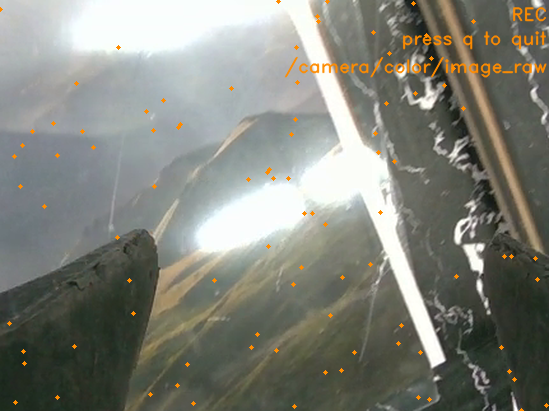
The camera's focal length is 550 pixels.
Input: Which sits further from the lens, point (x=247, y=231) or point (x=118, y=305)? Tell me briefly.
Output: Farther: point (x=247, y=231)
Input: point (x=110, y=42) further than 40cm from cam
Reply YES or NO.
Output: NO
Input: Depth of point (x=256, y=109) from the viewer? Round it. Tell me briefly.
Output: It's about 35cm away.
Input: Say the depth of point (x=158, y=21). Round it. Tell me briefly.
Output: Around 32cm.
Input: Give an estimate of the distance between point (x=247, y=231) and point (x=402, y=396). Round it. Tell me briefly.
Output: Around 19cm, point to point.
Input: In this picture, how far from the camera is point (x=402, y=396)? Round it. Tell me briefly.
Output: It's roughly 44cm from the lens.
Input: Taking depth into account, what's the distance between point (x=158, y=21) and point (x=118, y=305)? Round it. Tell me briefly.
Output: I'd say 24cm.
